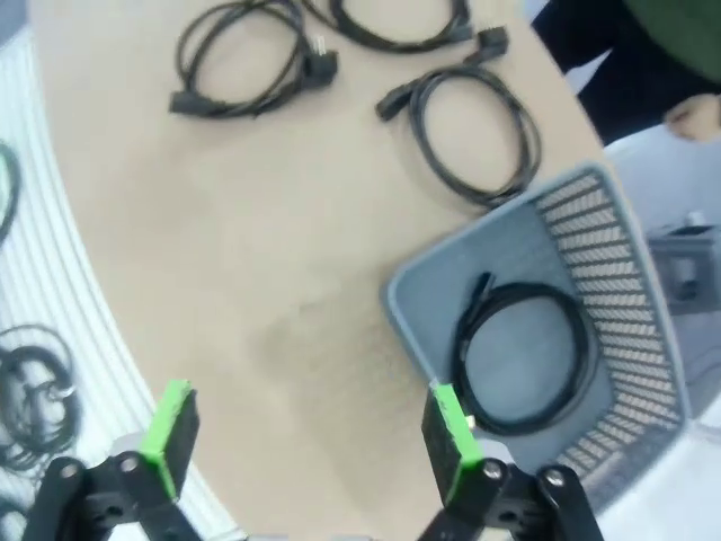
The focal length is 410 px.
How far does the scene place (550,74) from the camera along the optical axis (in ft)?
1.401

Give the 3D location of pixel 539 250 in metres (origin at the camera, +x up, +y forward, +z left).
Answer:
(0.034, 0.421, -0.194)

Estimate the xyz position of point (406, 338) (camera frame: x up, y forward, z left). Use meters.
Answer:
(-0.041, 0.290, -0.031)

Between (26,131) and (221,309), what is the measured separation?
52.3 cm

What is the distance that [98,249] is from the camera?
37.6 cm

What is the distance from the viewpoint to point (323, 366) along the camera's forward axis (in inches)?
15.71

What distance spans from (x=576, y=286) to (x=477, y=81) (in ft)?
0.851

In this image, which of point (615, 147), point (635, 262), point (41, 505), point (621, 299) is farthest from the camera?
point (615, 147)

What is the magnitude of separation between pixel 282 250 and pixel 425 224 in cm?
14.6

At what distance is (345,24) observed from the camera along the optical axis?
1.284 feet

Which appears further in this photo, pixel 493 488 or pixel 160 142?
pixel 160 142

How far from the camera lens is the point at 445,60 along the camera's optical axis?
16.29 inches

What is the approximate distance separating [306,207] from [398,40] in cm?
22.2

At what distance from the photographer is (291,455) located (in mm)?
394

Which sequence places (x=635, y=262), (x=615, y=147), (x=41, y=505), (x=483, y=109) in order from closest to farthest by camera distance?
1. (x=41, y=505)
2. (x=635, y=262)
3. (x=483, y=109)
4. (x=615, y=147)

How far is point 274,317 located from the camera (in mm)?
395

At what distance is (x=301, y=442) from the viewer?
1.296ft

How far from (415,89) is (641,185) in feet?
4.898

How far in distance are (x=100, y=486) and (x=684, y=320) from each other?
6.585 feet

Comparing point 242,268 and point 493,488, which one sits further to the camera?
point 242,268

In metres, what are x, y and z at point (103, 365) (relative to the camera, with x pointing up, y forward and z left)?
(-0.123, 0.507, 0.377)

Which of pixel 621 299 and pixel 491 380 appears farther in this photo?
pixel 491 380

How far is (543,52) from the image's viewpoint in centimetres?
42.7
